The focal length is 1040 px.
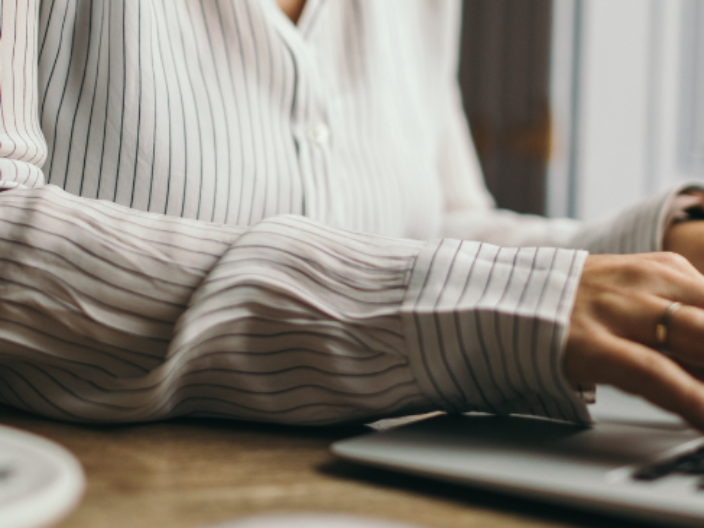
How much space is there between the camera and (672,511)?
0.34 m

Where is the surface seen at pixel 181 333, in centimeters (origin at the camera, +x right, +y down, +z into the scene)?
(-8, 3, 50)

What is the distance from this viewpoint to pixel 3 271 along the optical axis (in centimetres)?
53

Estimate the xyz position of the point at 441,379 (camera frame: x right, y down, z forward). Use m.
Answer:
(0.04, 0.05, 0.49)

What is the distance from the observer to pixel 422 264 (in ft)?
1.64

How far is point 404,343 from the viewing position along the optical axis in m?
0.49

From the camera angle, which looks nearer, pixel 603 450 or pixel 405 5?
pixel 603 450

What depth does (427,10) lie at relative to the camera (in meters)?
1.17

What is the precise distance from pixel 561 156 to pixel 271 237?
3.79 feet

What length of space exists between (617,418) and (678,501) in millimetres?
152

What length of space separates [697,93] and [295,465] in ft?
4.41

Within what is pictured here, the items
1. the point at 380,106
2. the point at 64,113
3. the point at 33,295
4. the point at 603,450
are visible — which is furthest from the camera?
the point at 380,106

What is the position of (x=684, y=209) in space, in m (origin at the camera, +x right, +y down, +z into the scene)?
(0.24, -0.04, 0.75)

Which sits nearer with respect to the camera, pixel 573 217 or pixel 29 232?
pixel 29 232

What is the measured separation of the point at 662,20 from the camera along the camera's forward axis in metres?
1.59

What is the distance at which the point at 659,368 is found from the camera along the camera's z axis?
419mm

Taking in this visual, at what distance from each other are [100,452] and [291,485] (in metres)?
0.10

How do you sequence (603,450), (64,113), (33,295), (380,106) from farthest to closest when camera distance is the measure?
(380,106)
(64,113)
(33,295)
(603,450)

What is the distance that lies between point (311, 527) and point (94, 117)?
0.50m

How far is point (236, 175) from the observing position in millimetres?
754

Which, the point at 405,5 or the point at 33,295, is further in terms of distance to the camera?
the point at 405,5

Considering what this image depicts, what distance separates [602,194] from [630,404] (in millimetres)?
1120

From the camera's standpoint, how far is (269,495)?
1.31 feet
